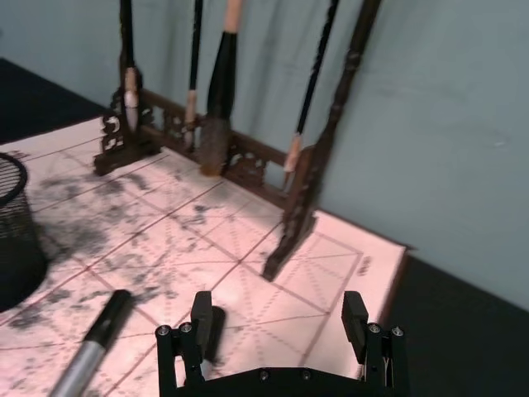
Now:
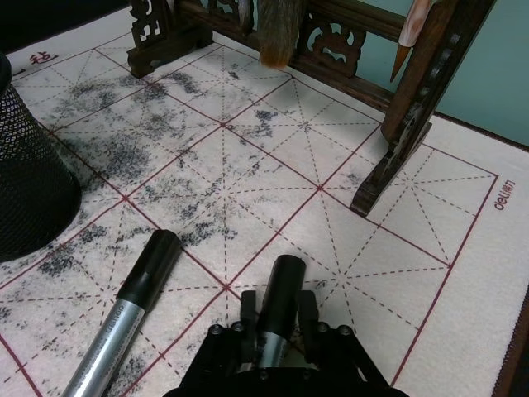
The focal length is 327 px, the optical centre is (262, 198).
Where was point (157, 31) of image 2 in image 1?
[120, 143]
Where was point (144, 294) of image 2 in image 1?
[104, 336]
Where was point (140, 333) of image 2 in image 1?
[98, 370]
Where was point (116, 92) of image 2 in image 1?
[81, 186]
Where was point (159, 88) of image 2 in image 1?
[118, 184]
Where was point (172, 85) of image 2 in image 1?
[128, 183]
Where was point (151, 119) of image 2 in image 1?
[110, 208]
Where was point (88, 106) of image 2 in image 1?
[55, 196]
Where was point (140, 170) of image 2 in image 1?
[100, 247]
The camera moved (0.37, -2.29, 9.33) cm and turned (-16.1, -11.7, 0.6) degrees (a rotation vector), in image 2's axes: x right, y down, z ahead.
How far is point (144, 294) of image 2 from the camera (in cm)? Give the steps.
Match in image 1: (104, 336)
Lens distortion: small
Without the rotation = (104, 336) rotated by (16.1, 11.7, -0.6) degrees = (189, 232)
Disparity in y = 232 − 294 = -62 px
Pixels from centre = 232 − 198 = 34 px
Depth = (focal length × move down − pixels from centre × move ahead) ÷ disparity = (327 × (-2.29) − 34 × 9.33) ÷ (-62) = (-748.83 − 317.22) ÷ (-62) = -1066.05 ÷ (-62) = 17.2 cm
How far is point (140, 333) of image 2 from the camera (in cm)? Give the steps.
Match in image 1: (98, 370)
Lens distortion: small
Without the rotation = (98, 370) rotated by (16.1, 11.7, -0.6) degrees = (187, 259)
Disparity in y = 259 − 333 = -74 px
Pixels from centre = 259 − 198 = 61 px
Depth = (focal length × move down − pixels from centre × move ahead) ÷ disparity = (327 × (-2.29) − 61 × 9.33) ÷ (-74) = (-748.83 − 569.13) ÷ (-74) = -1317.96 ÷ (-74) = 17.8 cm
